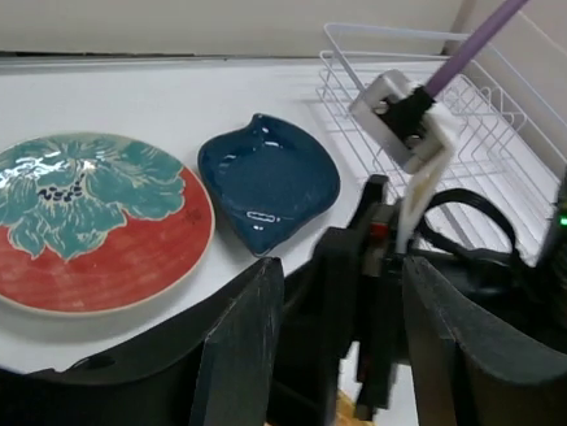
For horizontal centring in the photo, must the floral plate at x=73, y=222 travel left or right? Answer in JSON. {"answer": "right"}
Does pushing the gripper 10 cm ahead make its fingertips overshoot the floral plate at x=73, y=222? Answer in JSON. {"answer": false}
